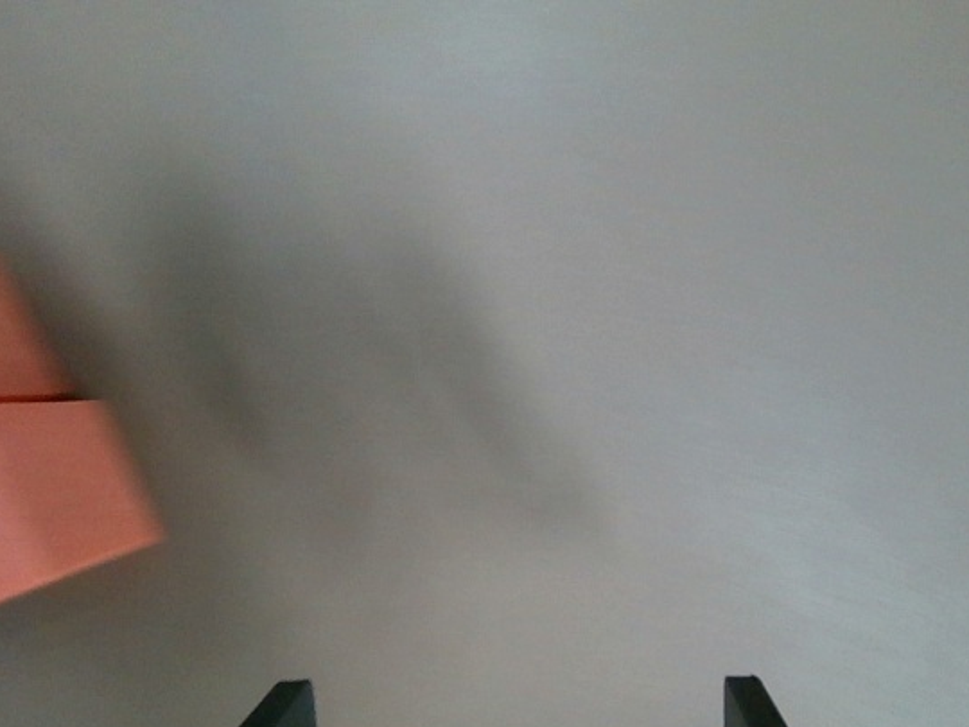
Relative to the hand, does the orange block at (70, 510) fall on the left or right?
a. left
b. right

a

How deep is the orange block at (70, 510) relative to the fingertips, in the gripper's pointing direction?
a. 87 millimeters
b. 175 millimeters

a

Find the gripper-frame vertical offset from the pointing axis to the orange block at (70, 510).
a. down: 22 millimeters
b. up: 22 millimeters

b

